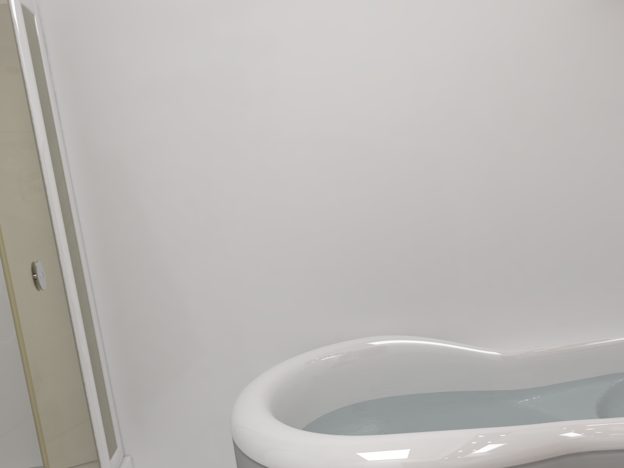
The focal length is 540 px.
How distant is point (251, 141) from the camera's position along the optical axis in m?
2.23

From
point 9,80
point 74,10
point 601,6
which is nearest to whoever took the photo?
point 9,80

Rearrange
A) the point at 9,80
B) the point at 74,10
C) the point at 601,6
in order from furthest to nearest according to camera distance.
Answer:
the point at 74,10, the point at 601,6, the point at 9,80

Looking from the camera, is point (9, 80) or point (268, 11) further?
point (268, 11)

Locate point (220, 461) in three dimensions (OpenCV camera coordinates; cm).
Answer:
(-40, 100, 237)

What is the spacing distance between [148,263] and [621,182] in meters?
1.96

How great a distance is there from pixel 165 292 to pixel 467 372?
4.19ft

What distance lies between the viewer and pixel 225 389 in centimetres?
234

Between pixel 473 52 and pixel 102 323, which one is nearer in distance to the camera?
pixel 473 52

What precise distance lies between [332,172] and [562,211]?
94 cm

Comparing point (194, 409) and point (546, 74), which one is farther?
point (194, 409)

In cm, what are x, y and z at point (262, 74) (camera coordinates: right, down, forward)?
(-20, -65, 220)

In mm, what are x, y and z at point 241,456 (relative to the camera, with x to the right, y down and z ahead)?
(-197, 623, 1516)

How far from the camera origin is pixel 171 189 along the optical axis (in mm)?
2272

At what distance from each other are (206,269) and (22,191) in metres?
0.76

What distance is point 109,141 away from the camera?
2.27 metres

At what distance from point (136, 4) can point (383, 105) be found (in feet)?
3.59

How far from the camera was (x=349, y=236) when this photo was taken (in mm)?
2239

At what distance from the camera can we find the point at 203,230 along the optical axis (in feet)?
7.47

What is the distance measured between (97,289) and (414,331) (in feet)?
4.48

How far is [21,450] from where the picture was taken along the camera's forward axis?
2.41 meters

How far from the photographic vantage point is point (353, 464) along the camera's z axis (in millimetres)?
1268

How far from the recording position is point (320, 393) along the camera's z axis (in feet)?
6.66
